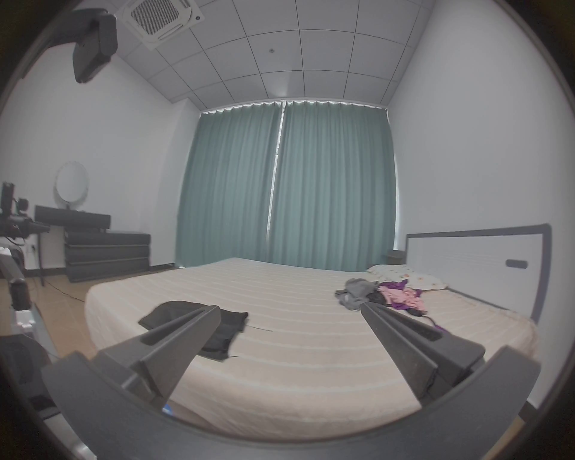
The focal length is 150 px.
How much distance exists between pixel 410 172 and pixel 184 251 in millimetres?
3375

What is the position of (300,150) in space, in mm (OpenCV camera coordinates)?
(189, -1109, 2022)

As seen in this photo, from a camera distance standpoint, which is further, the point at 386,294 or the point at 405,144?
the point at 405,144

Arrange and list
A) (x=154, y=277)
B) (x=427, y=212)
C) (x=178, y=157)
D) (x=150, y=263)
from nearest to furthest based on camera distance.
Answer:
1. (x=154, y=277)
2. (x=427, y=212)
3. (x=150, y=263)
4. (x=178, y=157)

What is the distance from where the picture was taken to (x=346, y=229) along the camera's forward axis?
1898 millimetres

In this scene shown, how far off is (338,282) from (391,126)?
2398 mm

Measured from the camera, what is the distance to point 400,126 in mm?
1551

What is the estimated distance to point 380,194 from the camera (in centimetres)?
184.3

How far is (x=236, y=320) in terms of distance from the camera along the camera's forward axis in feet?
1.539

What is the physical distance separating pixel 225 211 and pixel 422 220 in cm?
242.2

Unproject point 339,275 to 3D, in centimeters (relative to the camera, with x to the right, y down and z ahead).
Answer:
(48.7, 41.3, 136.3)

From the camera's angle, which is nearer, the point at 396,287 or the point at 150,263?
the point at 396,287

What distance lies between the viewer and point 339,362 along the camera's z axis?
319 mm

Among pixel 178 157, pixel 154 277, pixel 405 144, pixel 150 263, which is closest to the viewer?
pixel 154 277

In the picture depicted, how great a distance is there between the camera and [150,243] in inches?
71.64

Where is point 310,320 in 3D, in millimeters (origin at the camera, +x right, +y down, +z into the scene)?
(92, 349, 546)

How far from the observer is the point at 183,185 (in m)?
2.305

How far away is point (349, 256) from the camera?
1.886 m

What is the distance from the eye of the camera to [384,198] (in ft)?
6.014

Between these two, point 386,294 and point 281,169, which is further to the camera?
point 281,169

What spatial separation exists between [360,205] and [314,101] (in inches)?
71.49

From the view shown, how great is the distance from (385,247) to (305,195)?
49.72 inches

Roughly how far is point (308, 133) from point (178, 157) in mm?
2126
